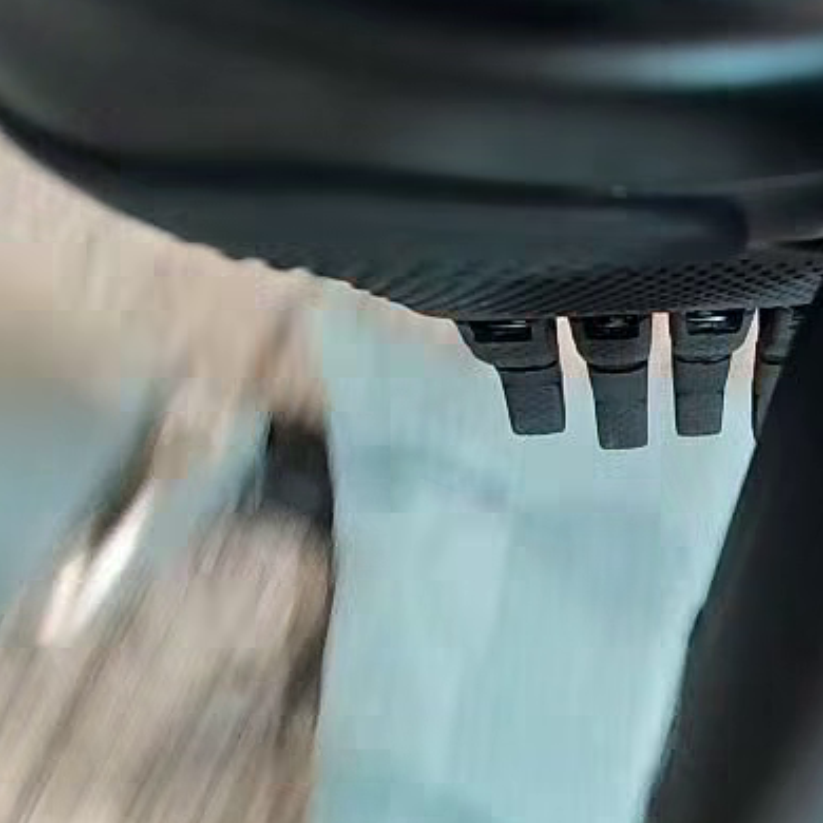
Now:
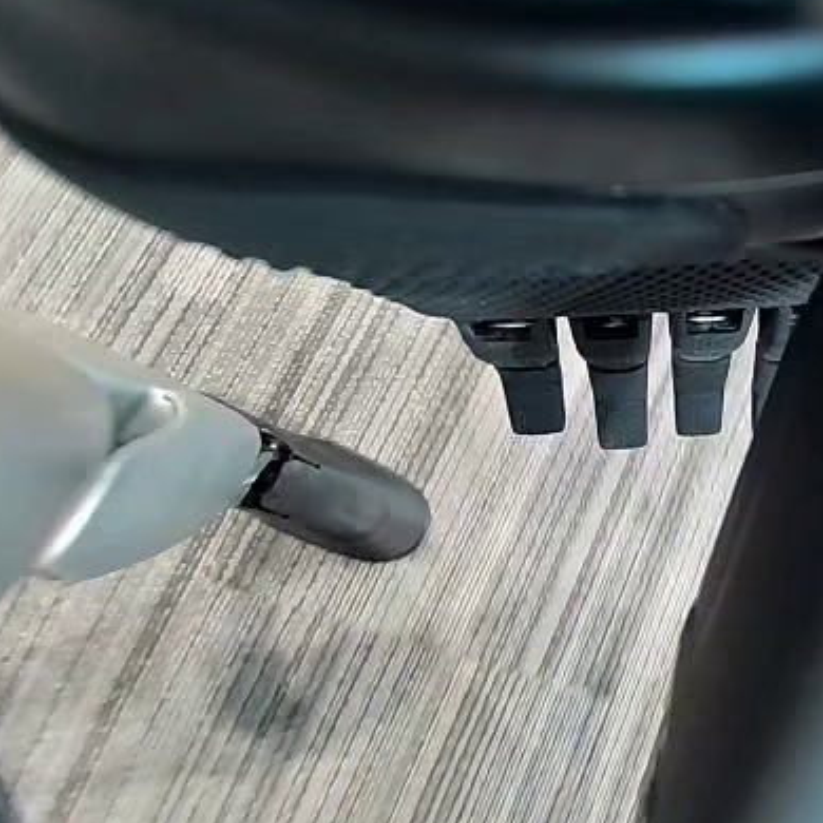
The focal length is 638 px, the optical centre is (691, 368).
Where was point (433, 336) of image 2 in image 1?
hidden
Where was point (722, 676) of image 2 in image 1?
on the gripper
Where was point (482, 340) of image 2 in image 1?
on the gripper
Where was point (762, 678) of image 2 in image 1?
on the gripper
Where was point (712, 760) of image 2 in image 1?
on the gripper
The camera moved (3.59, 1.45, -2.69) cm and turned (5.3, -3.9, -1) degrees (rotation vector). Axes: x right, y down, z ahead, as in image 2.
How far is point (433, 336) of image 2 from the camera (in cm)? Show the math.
Match in image 1: hidden, so can't triangulate
Estimated depth ≈ 56.9 cm
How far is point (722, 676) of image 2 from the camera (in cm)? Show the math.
Match in image 1: it moves with the camera, so can't triangulate
Estimated depth ≈ 7.7 cm
